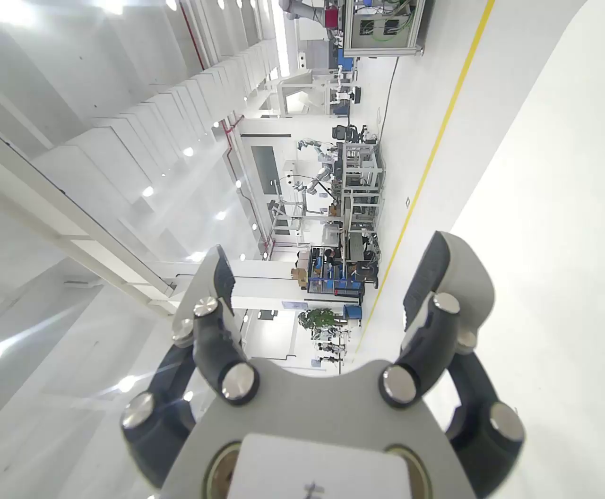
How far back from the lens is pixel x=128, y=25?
11 ft

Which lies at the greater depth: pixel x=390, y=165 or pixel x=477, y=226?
pixel x=390, y=165

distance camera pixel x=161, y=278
14 ft

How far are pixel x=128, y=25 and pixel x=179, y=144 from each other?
6 ft

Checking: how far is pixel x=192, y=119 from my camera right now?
14 ft

